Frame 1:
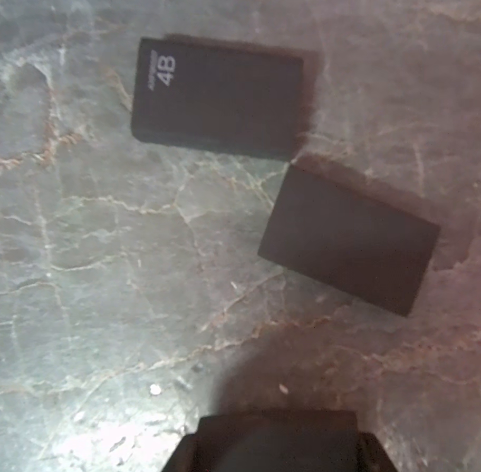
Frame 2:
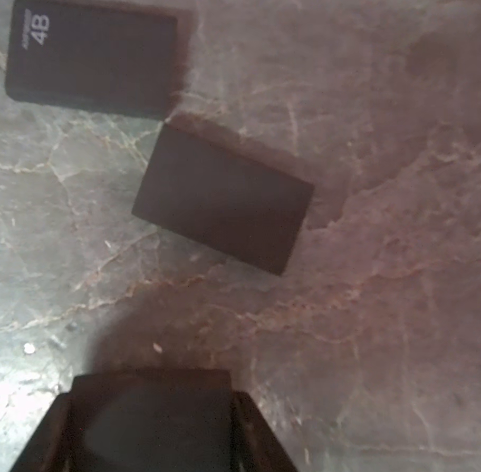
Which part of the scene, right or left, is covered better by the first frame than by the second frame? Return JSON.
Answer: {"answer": "left"}
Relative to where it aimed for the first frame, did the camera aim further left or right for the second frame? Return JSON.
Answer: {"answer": "right"}
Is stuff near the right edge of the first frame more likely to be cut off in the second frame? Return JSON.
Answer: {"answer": "no"}
